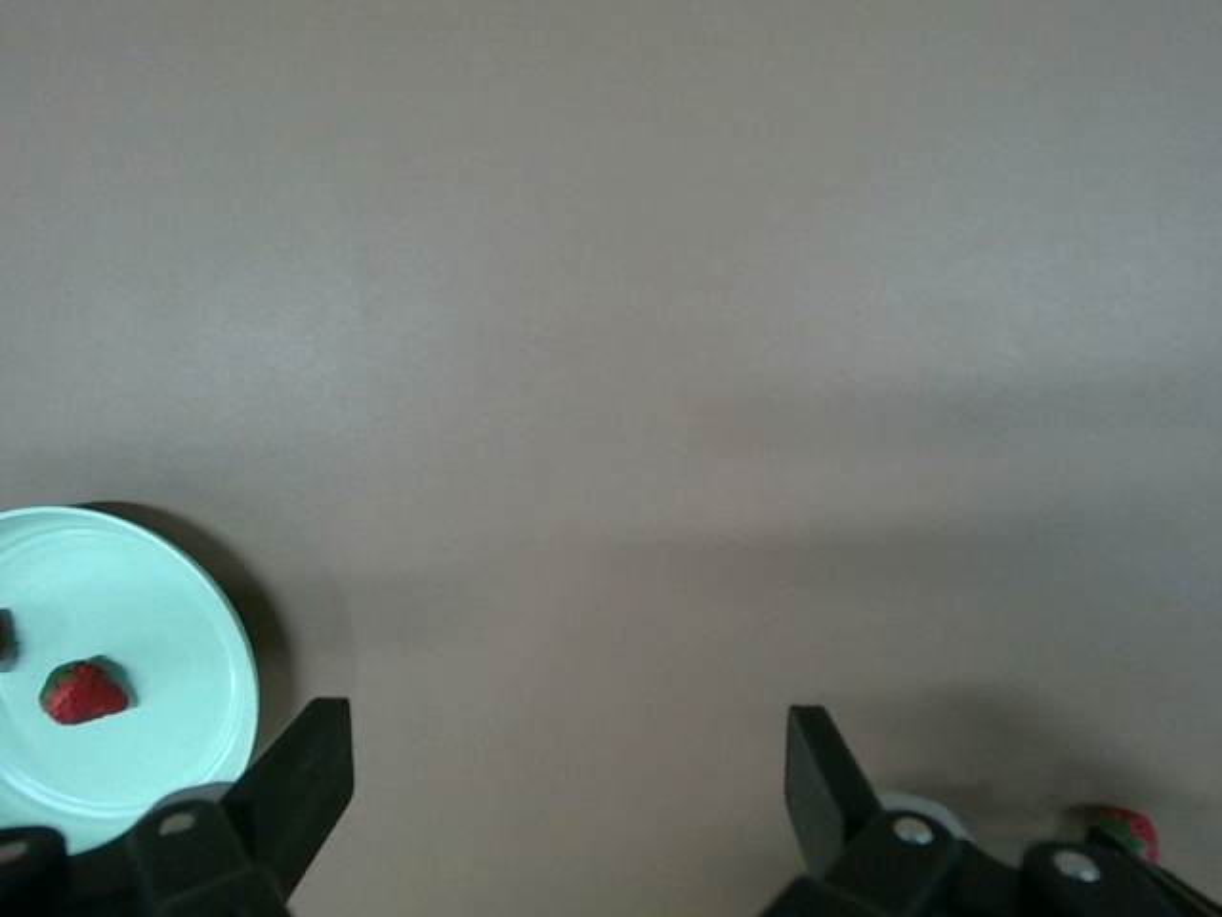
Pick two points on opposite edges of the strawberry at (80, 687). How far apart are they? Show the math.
Real size ≈ 2.9 cm
Edge pixels: (73, 665), (91, 718)
Size in pixels = √((91 - 73)² + (718 - 665)²) = 56 px
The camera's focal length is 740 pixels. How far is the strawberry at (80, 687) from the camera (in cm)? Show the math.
Depth = focal length · real size / size in pixels = 740 · 2.9 / 56 = 38.3 cm
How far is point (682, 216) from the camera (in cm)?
37.2
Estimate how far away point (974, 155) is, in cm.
36.5
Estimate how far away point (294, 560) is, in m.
0.399
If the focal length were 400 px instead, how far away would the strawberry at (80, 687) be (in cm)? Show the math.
Depth = focal length · real size / size in pixels = 400 · 2.9 / 56 = 20.7 cm
